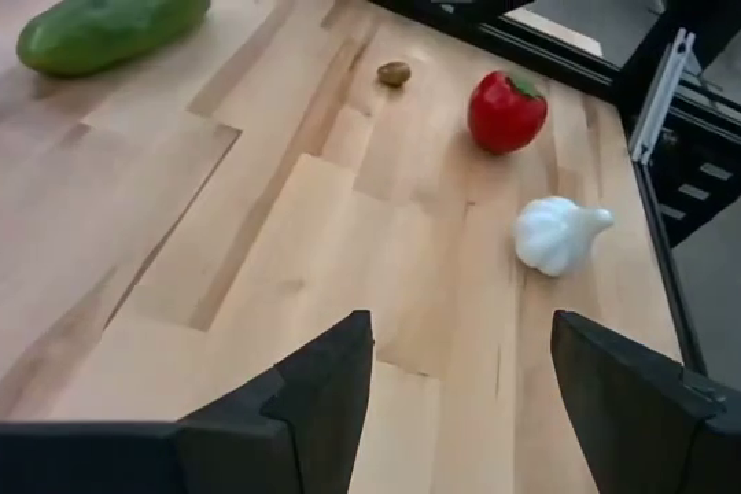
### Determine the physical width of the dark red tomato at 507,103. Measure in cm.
The span of the dark red tomato at 507,103 from edge to edge is 6.6 cm.

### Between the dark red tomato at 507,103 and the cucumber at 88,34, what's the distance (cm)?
The distance from the dark red tomato at 507,103 to the cucumber at 88,34 is 30.0 cm.

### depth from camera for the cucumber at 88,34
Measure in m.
The cucumber at 88,34 sits 0.288 m from the camera.

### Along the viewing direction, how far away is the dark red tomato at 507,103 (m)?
The camera is separated from the dark red tomato at 507,103 by 0.367 m.

